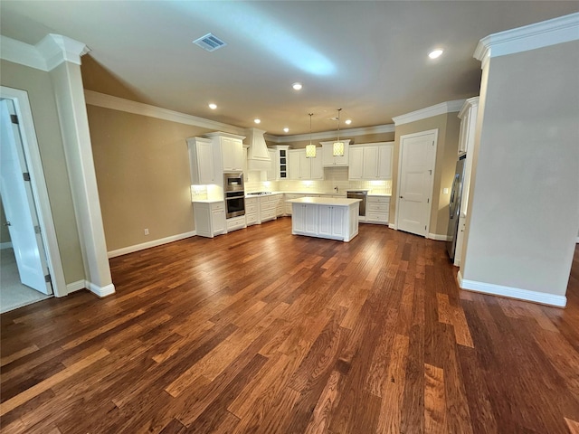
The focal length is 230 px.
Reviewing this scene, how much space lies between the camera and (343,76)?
336 centimetres

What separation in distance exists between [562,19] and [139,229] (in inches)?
256

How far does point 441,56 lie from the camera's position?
284 centimetres

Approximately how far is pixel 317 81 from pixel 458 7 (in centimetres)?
186

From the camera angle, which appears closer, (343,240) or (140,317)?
(140,317)

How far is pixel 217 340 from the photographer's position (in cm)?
213

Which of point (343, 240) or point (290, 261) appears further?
point (343, 240)

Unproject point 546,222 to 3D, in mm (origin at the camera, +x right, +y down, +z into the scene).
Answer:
(2787, 64, 2516)

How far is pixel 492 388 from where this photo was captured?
5.29 feet

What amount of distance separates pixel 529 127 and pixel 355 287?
2.58m

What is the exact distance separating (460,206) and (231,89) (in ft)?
13.4

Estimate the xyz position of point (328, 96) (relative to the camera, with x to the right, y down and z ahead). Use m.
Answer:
(0.71, -2.18, 4.19)

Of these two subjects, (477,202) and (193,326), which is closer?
(193,326)

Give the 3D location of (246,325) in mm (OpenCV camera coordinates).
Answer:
(-429, 1089, 2320)

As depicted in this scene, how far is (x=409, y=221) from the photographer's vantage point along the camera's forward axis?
18.8ft

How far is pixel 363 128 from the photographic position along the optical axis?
7082mm

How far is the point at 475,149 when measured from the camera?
2.83 metres

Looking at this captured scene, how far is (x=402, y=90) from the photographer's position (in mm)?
3961

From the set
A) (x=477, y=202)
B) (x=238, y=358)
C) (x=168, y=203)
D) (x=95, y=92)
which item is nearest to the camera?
(x=238, y=358)

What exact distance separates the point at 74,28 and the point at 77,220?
2.15 m

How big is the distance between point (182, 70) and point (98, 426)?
370cm

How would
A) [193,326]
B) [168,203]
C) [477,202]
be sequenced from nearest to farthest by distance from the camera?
[193,326], [477,202], [168,203]

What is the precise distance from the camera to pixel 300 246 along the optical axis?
482 centimetres
